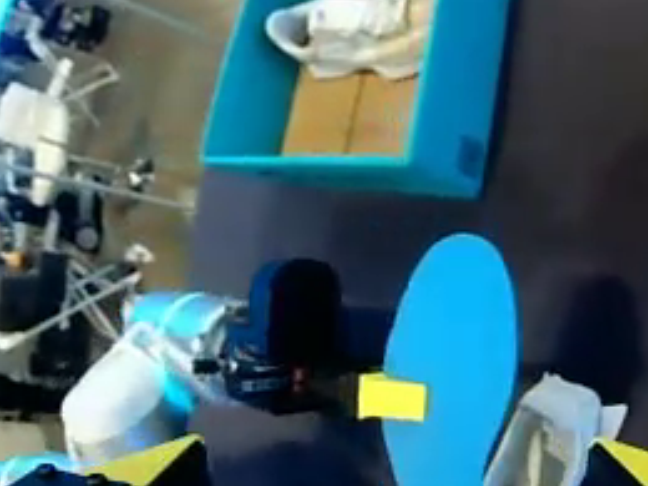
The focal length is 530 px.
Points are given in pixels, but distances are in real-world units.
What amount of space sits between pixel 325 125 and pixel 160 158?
2.348 m

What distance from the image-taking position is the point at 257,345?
369 millimetres

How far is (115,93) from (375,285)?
361.0cm

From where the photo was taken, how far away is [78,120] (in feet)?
12.965

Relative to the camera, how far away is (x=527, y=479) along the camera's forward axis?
17.46 inches

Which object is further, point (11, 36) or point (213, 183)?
point (11, 36)

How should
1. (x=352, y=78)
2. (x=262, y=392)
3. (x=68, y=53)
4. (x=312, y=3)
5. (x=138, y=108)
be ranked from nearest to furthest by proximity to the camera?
1. (x=262, y=392)
2. (x=312, y=3)
3. (x=352, y=78)
4. (x=138, y=108)
5. (x=68, y=53)

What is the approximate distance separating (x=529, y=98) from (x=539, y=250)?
0.173 m

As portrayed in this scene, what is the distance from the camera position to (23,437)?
3722mm

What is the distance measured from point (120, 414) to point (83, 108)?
399.3 centimetres

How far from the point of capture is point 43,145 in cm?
245.2

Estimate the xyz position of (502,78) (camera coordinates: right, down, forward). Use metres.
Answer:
(0.202, -0.193, 0.563)

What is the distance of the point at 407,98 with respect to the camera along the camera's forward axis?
0.652 m

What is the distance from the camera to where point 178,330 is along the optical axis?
0.448 meters

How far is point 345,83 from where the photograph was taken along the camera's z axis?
73.8 centimetres

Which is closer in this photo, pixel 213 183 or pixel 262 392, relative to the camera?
pixel 262 392

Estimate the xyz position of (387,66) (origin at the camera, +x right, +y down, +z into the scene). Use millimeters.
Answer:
(78, -229, 648)
